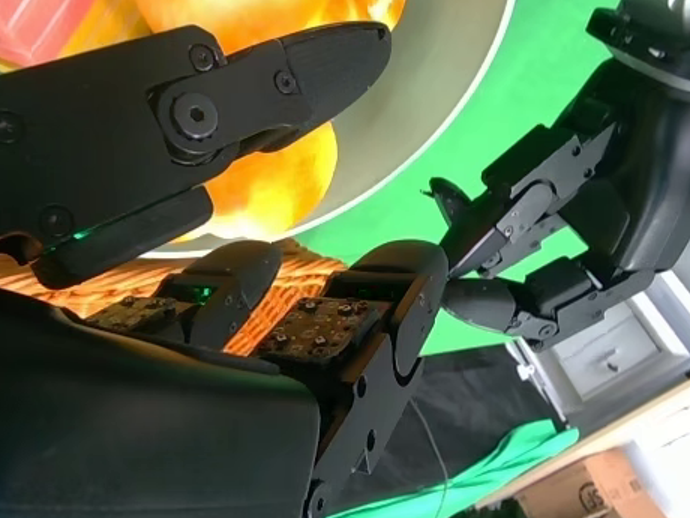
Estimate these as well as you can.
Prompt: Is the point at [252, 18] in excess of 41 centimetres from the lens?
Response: no

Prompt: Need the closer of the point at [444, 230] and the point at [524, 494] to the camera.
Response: the point at [444, 230]

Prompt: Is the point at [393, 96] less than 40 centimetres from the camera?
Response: yes

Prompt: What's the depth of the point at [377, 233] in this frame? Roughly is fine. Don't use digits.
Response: forty-eight centimetres

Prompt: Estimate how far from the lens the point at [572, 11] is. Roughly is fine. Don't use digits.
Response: thirty-seven centimetres

